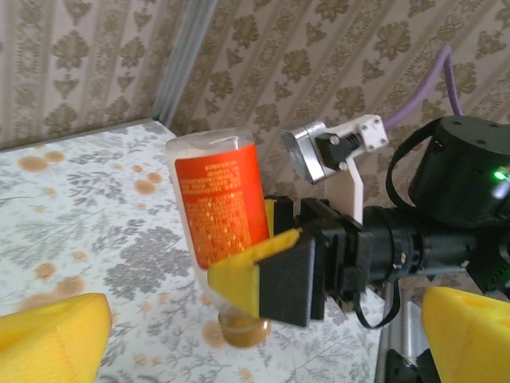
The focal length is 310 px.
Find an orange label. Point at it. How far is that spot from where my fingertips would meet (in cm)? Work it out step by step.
Where the fingertips would meet: pixel (263, 305), depth: about 9.4 cm
Orange label: pixel (220, 185), depth: about 18.4 cm
Ahead = object depth - fingertip depth = 18.4 - 9.4 = 9.0 cm
Right of the fingertips: about -2.4 cm
Down from the fingertips: about -3.8 cm
Distance = sqrt(ahead^2 + right^2 + down^2) = sqrt(9.0^2 + (-2.4)^2 + (-3.8)^2) = 10.1 cm
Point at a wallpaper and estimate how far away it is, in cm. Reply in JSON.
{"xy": [82, 63], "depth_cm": 55.5}
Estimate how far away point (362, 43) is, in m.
0.609
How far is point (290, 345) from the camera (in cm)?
48.6
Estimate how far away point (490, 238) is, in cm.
23.0
